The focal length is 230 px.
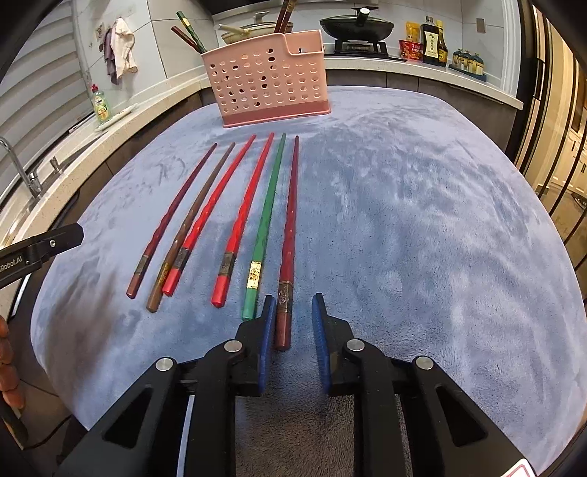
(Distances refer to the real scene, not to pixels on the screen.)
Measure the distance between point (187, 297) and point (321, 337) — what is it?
0.100m

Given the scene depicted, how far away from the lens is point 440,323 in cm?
10.3

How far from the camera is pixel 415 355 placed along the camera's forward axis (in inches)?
3.77

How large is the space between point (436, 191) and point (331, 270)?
0.404 ft

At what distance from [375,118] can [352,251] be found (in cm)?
24.6

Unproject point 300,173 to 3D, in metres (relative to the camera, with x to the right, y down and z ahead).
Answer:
(0.005, -0.069, 0.207)

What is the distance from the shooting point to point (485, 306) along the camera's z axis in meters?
0.100

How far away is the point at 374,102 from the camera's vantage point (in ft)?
1.094

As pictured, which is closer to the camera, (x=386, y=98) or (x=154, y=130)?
(x=386, y=98)

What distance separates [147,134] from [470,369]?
72.9cm

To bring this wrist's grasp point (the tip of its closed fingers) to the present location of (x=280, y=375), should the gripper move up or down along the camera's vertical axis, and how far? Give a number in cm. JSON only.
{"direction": "down", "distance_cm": 2.9}

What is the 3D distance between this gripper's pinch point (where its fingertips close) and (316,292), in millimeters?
15

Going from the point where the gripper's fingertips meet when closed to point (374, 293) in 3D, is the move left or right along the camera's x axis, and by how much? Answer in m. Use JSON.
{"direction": "right", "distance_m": 0.044}

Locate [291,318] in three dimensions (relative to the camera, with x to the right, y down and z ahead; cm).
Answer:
(-0.2, 4.0, 12.2)

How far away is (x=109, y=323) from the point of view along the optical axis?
0.433ft

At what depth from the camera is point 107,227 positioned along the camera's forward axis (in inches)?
8.54

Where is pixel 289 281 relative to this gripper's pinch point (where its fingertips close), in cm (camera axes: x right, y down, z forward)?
(-0.4, -1.6, 0.6)

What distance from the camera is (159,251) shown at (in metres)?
0.173

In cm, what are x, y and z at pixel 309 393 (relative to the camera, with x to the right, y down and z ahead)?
(0.7, 7.2, 9.4)

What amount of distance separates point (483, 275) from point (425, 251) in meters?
0.048

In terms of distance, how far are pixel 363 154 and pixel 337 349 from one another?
0.200 m

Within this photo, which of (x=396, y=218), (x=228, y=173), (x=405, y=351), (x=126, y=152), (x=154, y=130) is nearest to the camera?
(x=405, y=351)

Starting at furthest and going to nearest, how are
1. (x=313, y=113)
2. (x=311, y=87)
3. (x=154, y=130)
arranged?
1. (x=154, y=130)
2. (x=313, y=113)
3. (x=311, y=87)

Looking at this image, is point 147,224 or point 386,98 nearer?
point 147,224

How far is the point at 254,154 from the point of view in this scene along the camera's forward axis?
24.9 cm

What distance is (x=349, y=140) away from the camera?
0.784 ft

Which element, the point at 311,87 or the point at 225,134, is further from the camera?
the point at 225,134
